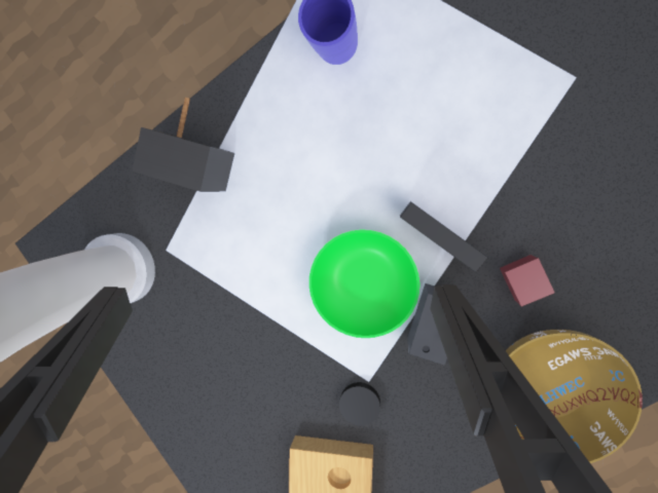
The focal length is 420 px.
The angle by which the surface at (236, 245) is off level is 0 degrees.
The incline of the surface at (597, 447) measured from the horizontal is 80 degrees.
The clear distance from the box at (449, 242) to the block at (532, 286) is 1.1 inches.
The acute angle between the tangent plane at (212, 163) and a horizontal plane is 89 degrees.
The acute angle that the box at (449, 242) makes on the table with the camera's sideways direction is 36 degrees.
